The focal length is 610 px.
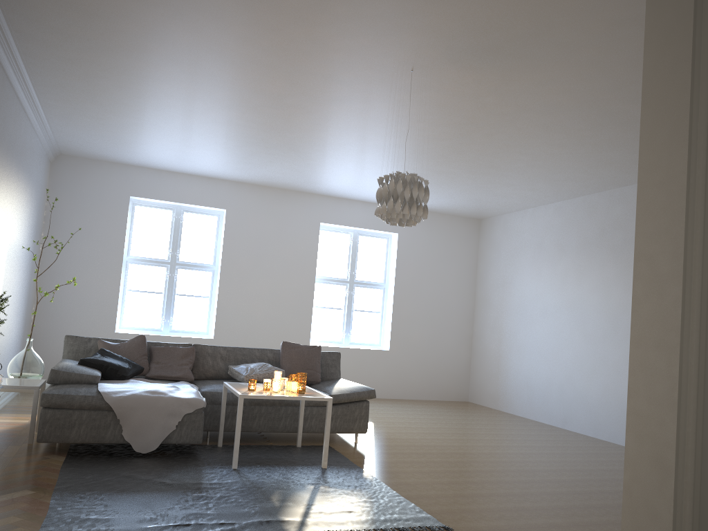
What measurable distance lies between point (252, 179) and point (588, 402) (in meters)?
4.90

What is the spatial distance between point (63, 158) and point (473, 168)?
16.1ft

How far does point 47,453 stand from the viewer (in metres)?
4.18

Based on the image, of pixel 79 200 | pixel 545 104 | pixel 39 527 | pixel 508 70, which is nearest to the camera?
pixel 39 527

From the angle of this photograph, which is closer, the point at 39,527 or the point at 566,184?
the point at 39,527

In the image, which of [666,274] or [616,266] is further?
[616,266]

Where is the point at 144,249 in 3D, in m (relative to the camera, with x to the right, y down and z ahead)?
(-2.73, -0.34, 7.97)

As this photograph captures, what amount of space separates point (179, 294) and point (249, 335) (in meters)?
1.08

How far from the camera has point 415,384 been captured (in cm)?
899

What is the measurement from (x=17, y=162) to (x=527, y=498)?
4947 millimetres

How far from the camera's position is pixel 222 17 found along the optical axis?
11.9 ft

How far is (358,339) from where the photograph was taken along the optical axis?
897cm

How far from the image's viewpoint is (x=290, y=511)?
3.35m

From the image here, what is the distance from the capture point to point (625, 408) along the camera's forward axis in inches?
253

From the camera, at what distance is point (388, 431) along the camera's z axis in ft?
20.0

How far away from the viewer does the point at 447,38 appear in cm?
366

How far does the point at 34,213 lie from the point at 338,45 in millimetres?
4410

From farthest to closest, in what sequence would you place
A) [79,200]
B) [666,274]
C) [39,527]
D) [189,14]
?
[79,200]
[189,14]
[39,527]
[666,274]

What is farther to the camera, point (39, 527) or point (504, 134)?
point (504, 134)

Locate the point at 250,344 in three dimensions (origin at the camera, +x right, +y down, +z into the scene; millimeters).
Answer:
(-1375, 924, 8153)

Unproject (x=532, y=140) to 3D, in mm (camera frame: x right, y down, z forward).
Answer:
(1580, -1193, 5440)

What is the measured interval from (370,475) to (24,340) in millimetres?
4653

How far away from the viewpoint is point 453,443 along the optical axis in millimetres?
5768
